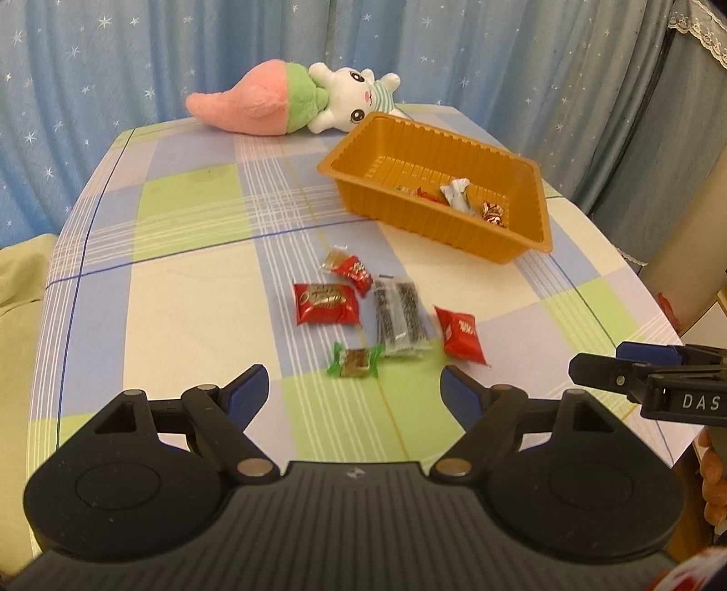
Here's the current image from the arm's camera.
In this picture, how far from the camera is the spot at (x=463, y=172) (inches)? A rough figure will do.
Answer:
19
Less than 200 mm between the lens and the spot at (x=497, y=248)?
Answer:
no
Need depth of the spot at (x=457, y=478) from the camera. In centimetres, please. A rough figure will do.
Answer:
6
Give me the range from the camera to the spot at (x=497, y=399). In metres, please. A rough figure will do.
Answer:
0.09
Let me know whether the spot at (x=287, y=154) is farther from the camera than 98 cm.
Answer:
no
